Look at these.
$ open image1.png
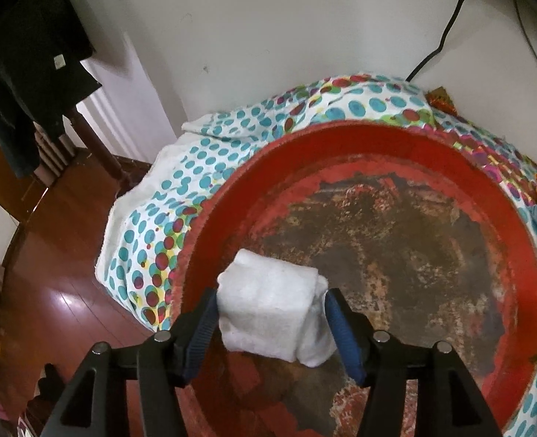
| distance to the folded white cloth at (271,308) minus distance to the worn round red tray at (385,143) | -9.7 cm |
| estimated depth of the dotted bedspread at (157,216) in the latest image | 34.3 cm |
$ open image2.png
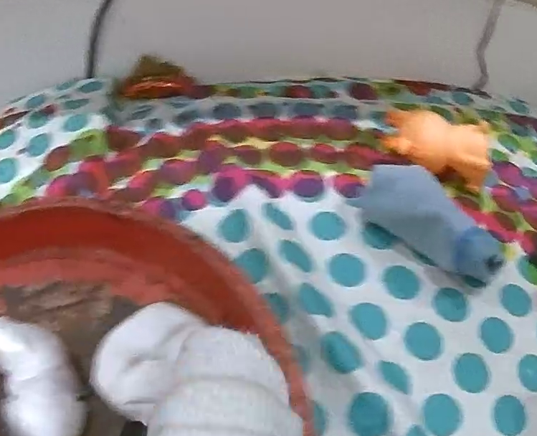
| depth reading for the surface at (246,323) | 21.0 cm |
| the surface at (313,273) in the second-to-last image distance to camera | 11.7 cm |
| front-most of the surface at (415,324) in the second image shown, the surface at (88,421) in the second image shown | the surface at (88,421) in the second image shown |
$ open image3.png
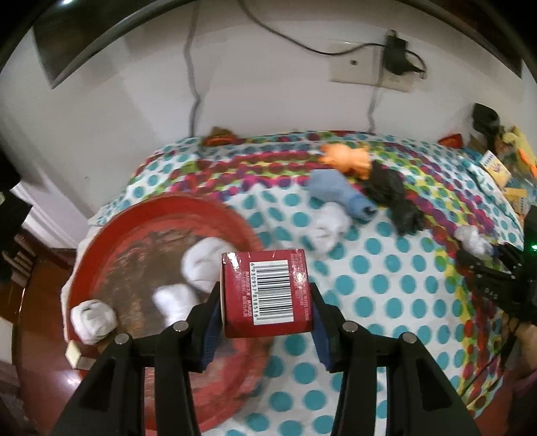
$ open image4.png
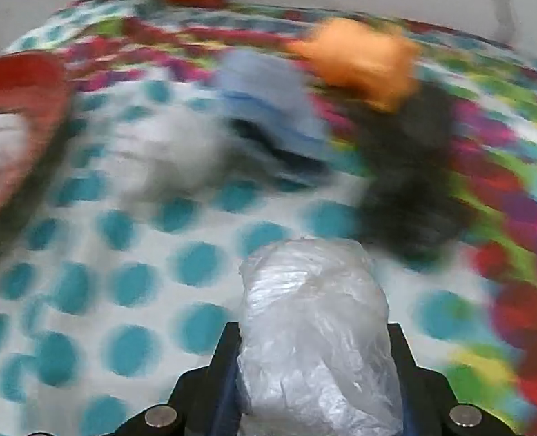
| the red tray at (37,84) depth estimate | 34.3 cm |
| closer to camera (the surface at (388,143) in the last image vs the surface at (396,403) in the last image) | the surface at (396,403) in the last image |
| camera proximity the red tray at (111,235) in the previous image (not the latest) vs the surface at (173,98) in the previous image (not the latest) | the red tray at (111,235) in the previous image (not the latest) |
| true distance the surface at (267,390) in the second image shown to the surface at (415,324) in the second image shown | 17.3 cm |
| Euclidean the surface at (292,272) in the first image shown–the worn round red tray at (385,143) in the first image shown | 17.6 cm |
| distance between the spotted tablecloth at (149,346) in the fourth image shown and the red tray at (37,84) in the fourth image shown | 29.9 cm |
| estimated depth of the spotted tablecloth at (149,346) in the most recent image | 17.0 cm |
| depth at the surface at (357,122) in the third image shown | 35.2 cm |
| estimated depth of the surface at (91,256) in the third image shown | 25.1 cm |
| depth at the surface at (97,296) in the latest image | 18.7 cm |
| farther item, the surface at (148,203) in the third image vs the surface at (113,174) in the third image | the surface at (113,174) in the third image |
